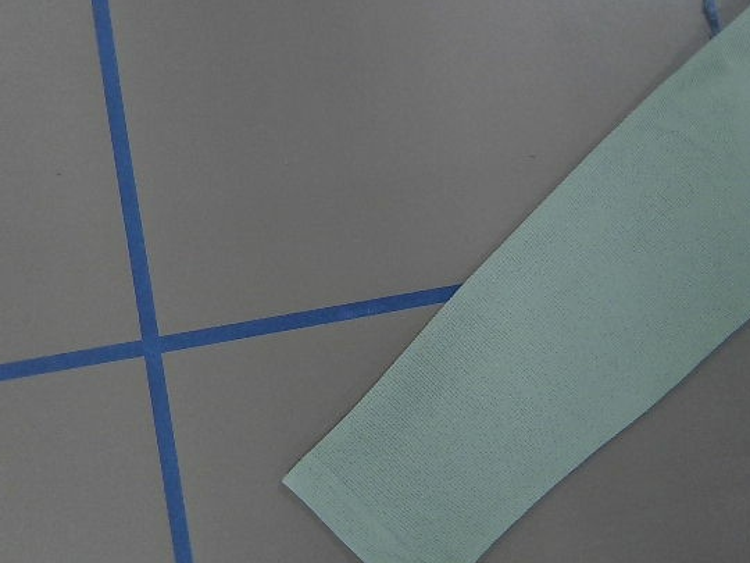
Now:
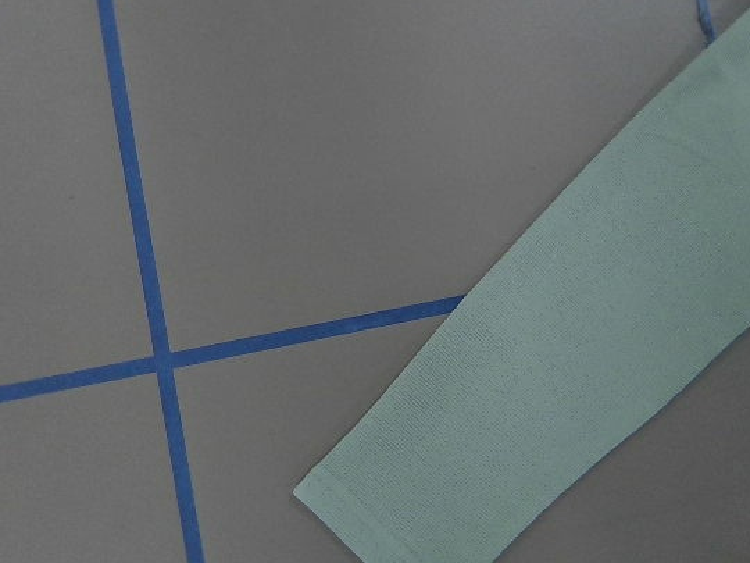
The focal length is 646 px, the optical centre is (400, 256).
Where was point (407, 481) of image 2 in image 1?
[398, 471]
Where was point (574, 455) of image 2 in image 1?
[566, 448]
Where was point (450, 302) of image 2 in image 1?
[445, 291]
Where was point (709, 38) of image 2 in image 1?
[713, 29]
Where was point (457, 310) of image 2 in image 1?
[452, 300]
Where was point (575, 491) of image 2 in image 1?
[566, 484]
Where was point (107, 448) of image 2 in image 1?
[92, 433]
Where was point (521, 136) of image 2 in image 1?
[521, 125]
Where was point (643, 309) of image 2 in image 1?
[640, 302]
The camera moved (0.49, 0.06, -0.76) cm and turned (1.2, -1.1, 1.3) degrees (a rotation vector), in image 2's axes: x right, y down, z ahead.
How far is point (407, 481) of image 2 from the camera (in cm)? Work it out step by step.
In image 1: (398, 471)
Lens distortion: small
Without the rotation = (398, 471) rotated by (-1.2, 1.1, -1.3) degrees = (416, 486)
Disparity in x = 416 - 407 = 9 px, too small to triangulate
Depth ≈ 40.9 cm
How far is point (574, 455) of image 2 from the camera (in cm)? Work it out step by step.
In image 1: (566, 448)
Lens distortion: small
Without the rotation = (566, 448) rotated by (-1.2, 1.1, -1.3) degrees = (585, 460)
Disparity in x = 585 - 574 = 11 px
Pixels from centre = 585 - 400 = 185 px
Depth = (focal length · move right - pixels from centre · move ahead) / disparity = (646 · 0.49 - 185 · (-0.76)) / 11 = (316.54 - (-140.6)) / 11 = 457.14 / 11 = 41.6 cm
